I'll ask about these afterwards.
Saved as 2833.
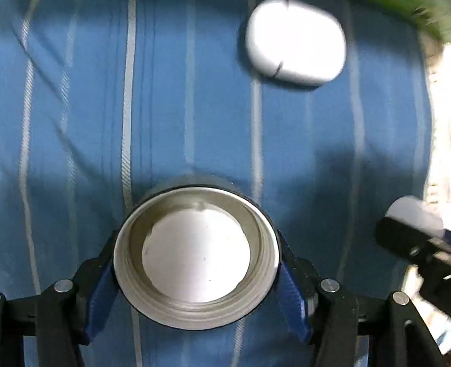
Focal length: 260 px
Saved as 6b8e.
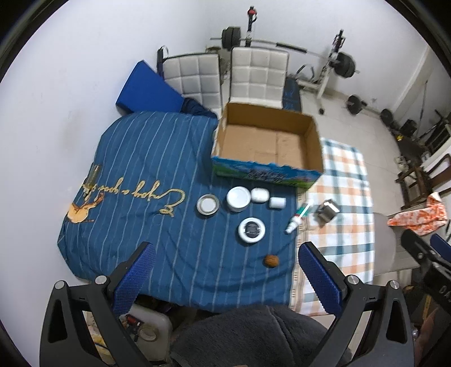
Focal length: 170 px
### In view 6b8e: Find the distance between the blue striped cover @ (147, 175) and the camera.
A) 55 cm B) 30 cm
A

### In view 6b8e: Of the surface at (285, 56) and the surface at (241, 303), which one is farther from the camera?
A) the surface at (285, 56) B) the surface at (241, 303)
A

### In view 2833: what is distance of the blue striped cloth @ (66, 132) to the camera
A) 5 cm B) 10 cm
B

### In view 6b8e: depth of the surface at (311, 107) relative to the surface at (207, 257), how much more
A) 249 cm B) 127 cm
B

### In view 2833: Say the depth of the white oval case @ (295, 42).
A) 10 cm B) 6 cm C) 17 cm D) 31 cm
A

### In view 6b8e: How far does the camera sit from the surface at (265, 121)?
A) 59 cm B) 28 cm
A

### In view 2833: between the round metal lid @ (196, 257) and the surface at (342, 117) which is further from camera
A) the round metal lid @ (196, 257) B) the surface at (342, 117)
B

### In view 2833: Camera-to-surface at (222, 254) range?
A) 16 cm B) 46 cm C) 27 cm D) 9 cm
D

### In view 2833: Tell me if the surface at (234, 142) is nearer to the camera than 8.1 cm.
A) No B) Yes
A

